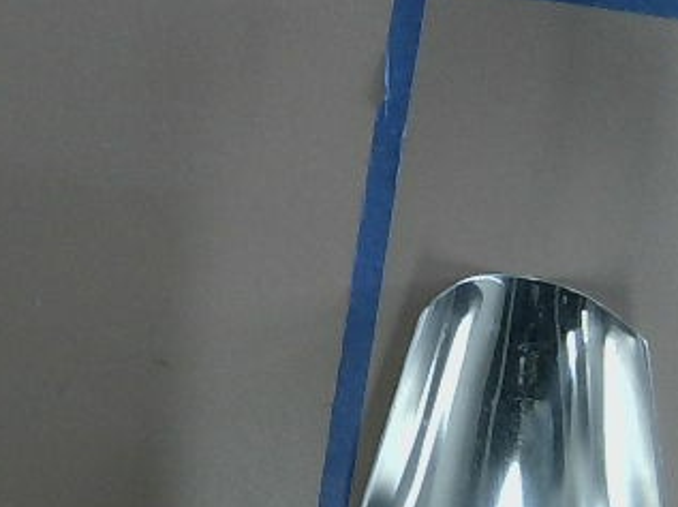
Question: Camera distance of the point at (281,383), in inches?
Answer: 12.7 in

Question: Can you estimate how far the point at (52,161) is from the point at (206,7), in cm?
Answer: 6.9 cm

